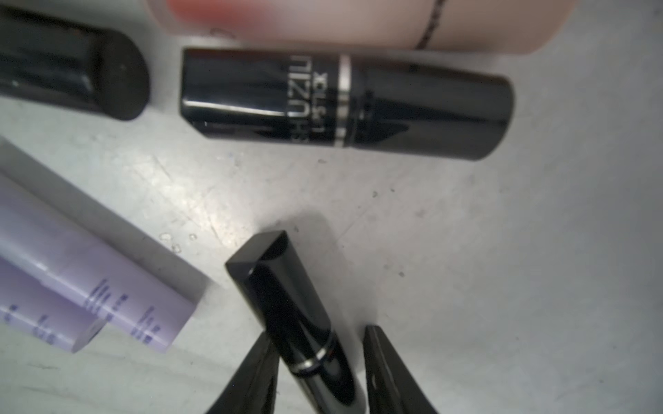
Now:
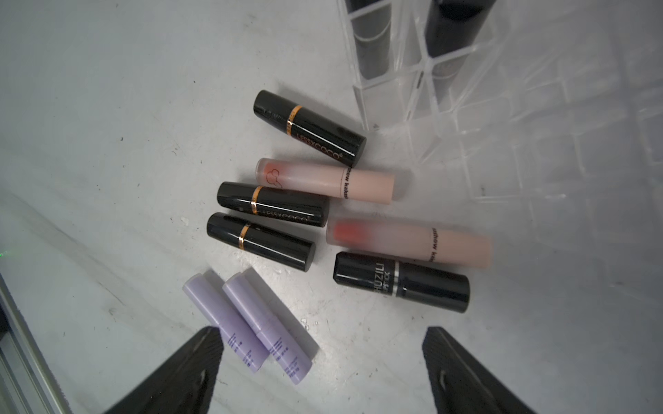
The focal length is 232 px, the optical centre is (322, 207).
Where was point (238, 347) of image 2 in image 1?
[12, 314]
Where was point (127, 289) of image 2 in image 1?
out of view
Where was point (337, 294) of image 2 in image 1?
[222, 173]
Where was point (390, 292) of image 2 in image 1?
[329, 138]
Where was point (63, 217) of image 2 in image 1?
out of view
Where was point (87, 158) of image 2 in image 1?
out of view
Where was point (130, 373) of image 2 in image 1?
out of view
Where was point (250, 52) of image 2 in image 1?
out of view
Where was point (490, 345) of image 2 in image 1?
[500, 218]
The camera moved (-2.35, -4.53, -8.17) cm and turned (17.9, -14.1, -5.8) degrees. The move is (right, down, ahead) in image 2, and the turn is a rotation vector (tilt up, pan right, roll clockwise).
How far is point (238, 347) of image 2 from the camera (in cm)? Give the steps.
In image 1: (12, 314)
Lens distortion: small, but non-square pixels can throw off triangulation
Depth: about 16.5 cm
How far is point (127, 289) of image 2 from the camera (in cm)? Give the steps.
In image 1: out of view, so can't triangulate
Depth: about 21.2 cm
